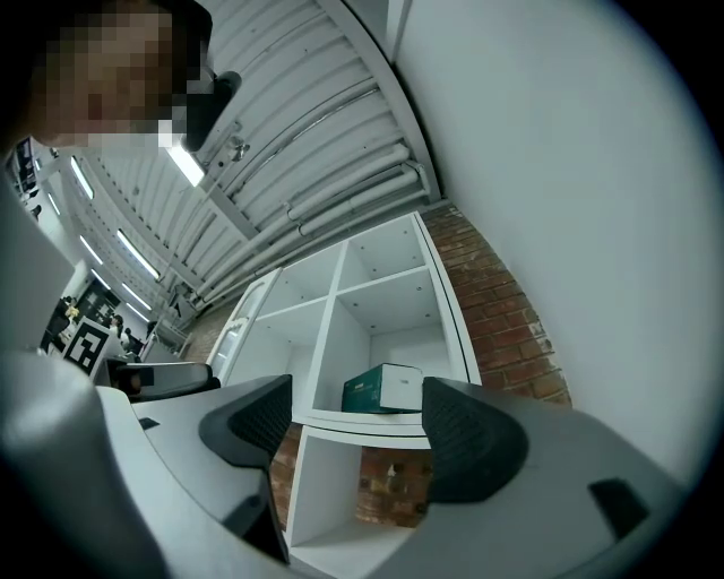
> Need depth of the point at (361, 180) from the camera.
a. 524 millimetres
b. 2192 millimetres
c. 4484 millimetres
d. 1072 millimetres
d
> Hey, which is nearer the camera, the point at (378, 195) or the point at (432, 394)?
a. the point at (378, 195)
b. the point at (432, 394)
b
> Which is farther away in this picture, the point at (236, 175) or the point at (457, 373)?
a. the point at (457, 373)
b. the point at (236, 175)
b
